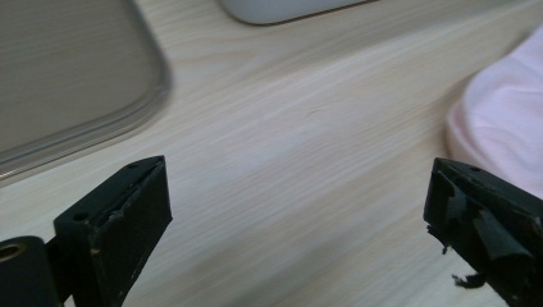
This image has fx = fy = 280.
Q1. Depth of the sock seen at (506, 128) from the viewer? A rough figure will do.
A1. Approximately 7 inches.

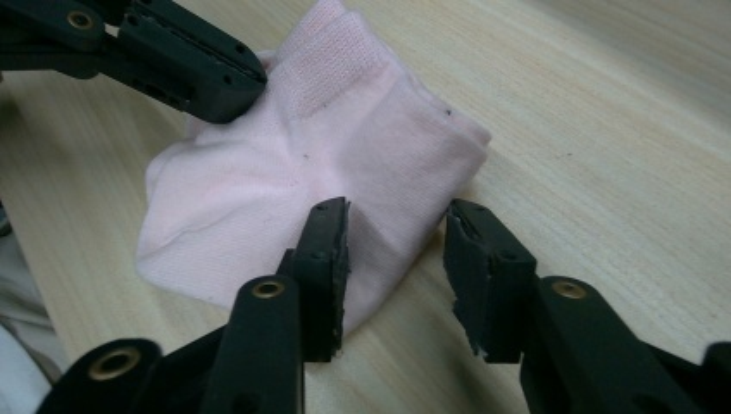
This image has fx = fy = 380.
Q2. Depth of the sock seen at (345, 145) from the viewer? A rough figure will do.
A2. Approximately 4 inches.

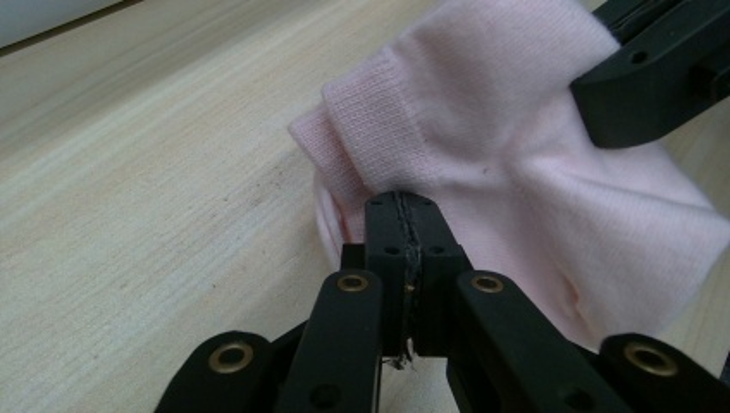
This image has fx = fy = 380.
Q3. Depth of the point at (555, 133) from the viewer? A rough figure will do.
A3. Approximately 4 inches.

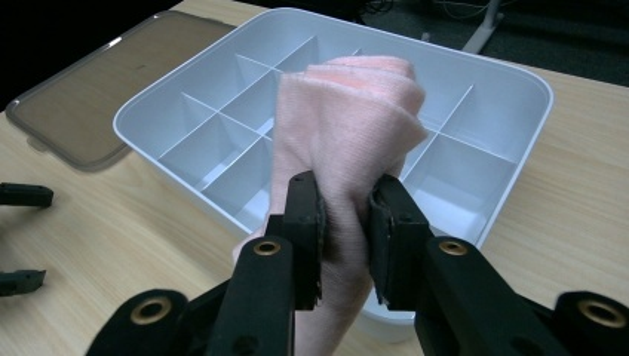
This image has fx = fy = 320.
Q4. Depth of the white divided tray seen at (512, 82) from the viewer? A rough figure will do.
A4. Approximately 11 inches.

